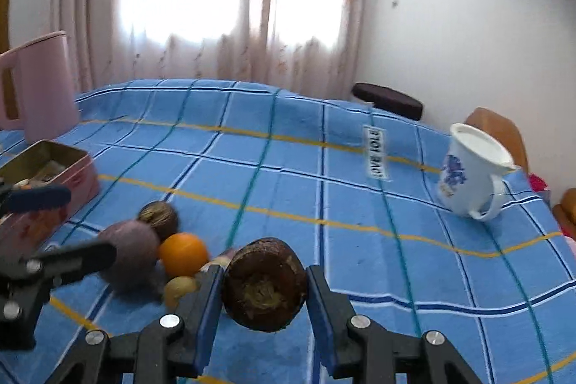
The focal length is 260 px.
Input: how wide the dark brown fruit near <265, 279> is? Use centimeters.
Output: I'd say 3.6 cm.
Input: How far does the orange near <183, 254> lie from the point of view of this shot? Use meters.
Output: Approximately 0.164 m.
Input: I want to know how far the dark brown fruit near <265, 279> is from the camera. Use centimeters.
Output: Estimated at 10.5 cm.
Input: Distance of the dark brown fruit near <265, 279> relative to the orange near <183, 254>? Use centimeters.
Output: They're about 8.0 cm apart.
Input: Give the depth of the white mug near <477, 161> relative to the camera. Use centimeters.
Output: I'd say 21.6 cm.
